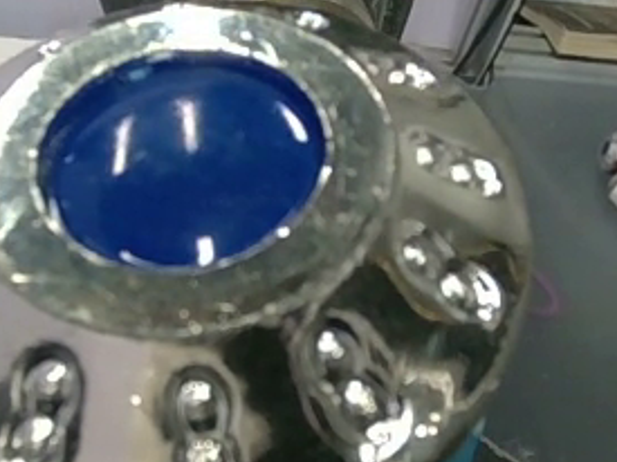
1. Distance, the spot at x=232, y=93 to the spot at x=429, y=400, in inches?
~1.0 inches.
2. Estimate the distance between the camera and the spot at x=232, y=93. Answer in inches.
~2.7 inches.
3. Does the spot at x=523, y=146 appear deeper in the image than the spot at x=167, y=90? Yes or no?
Yes.
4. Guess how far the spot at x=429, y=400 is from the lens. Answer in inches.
~2.4 inches.
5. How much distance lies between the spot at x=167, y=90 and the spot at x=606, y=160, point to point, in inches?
~33.0 inches.
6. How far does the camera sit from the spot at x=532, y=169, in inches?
~33.6 inches.
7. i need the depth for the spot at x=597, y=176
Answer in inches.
~34.2 inches.
